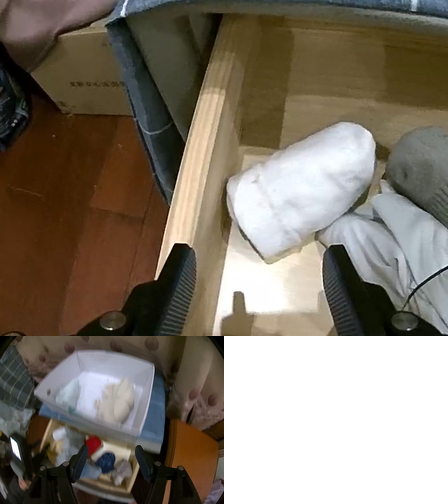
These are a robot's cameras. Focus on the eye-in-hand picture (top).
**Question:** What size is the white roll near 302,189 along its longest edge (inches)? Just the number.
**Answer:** 3.5

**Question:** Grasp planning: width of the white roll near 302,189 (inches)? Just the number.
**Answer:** 2.1

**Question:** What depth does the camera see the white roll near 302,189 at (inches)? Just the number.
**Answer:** 7.8

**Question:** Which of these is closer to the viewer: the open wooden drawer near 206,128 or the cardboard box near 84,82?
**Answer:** open wooden drawer

